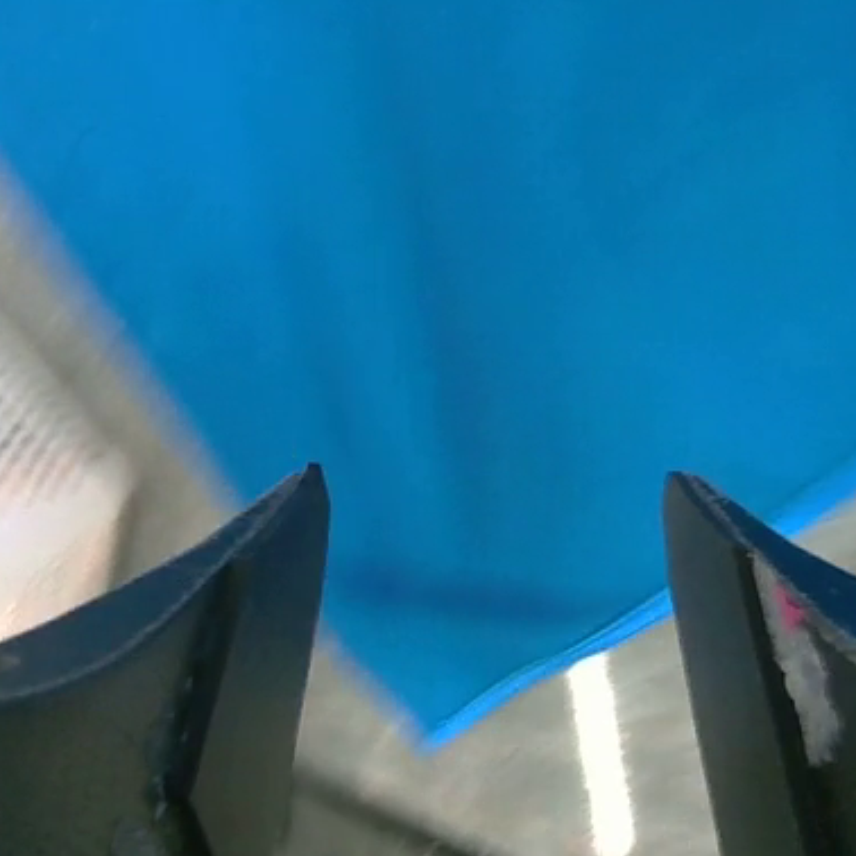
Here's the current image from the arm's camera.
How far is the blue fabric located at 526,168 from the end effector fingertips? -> 14.6 cm in a straight line.
